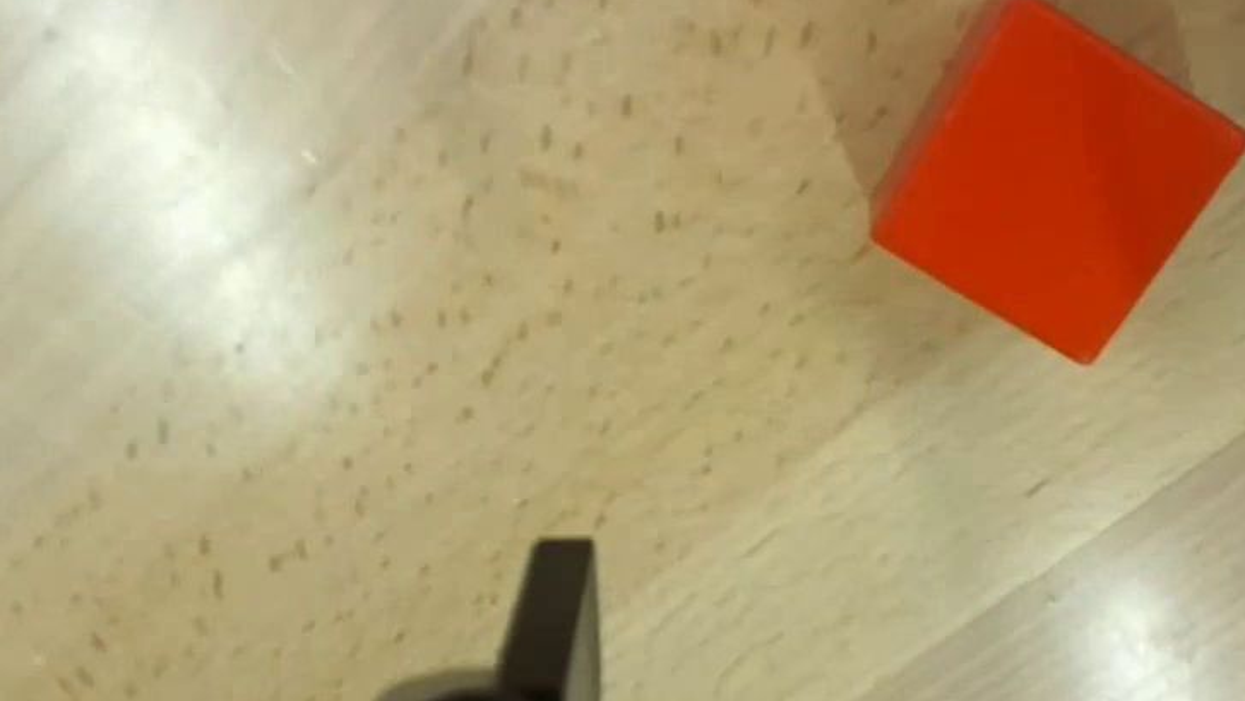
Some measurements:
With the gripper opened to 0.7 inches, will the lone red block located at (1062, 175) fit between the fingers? no
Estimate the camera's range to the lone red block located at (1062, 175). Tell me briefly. Close to 6.6 inches.
